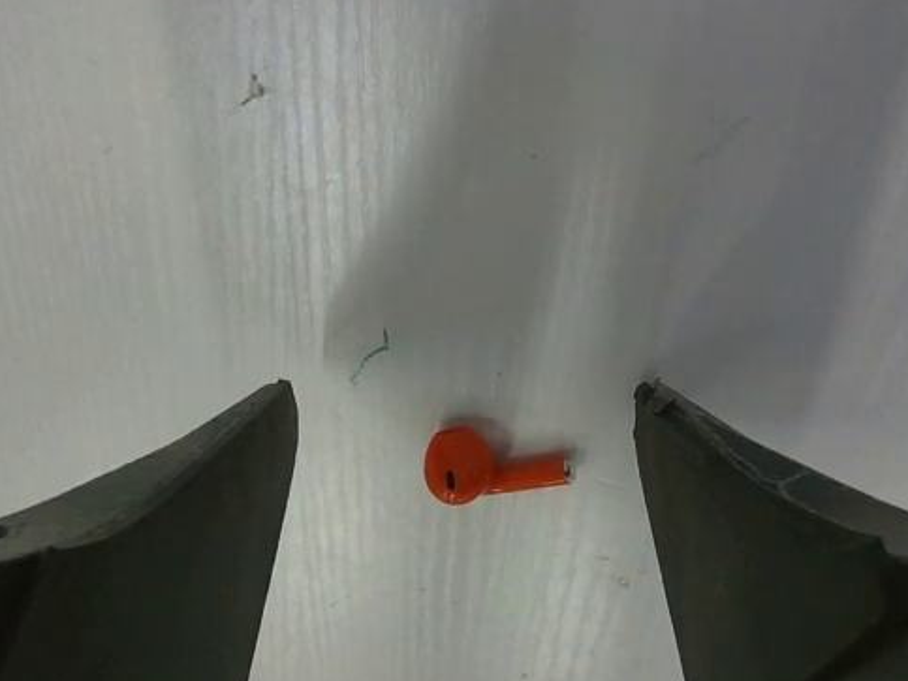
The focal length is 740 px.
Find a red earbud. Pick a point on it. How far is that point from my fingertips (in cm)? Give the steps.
Where the fingertips would meet: pixel (464, 398), depth ≈ 14.9 cm
Red earbud: pixel (463, 467), depth ≈ 16.0 cm
Forward = object depth - fingertip depth = 16.0 - 14.9 = 1.1 cm
Right of the fingertips ≈ 0.0 cm
Down from the fingertips ≈ 1.6 cm
Total distance = √(forward² + right² + down²) = √(1.1² + 0.0² + 1.6²) = 1.9 cm
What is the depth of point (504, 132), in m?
0.129
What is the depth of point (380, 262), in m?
0.146
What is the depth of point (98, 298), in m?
0.163
